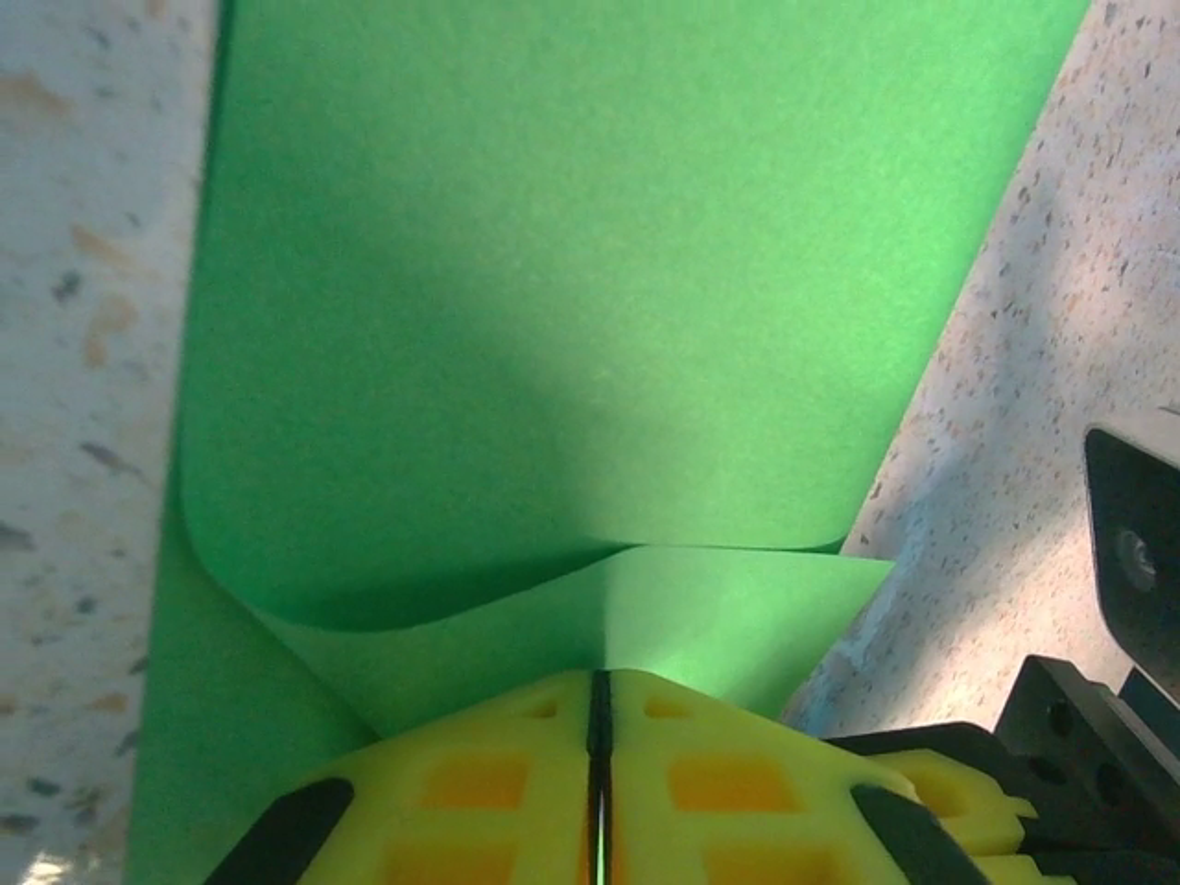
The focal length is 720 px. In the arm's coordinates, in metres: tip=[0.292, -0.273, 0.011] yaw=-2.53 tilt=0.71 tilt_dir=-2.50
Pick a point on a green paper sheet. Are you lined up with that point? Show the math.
Green paper sheet: at (566, 284)
Going straight down, the gripper lands at: (589, 695)
Offset right in the picture ≈ -0.003 m
Offset up in the picture ≈ 0.055 m
Picture right, in the arm's axes = (cos(yaw), sin(yaw)) = (cos(-2.53), sin(-2.53)) = (-0.819, -0.574)
Picture up, in the arm's axes = (-sin(yaw), cos(yaw)) = (0.574, -0.819)
Move = offset right × picture right + offset up × picture up = -0.003 × (-0.819, -0.574) + 0.055 × (0.574, -0.819) = (0.034, -0.043) m
Target = tip + move = (0.292, -0.273) + (0.034, -0.043) = (0.326, -0.316) m
Distance to move = √(0.034² + (-0.043)²) = 0.055 m
Lined up (within 0.02 m)? 0.055 ≥ 0.02, so no
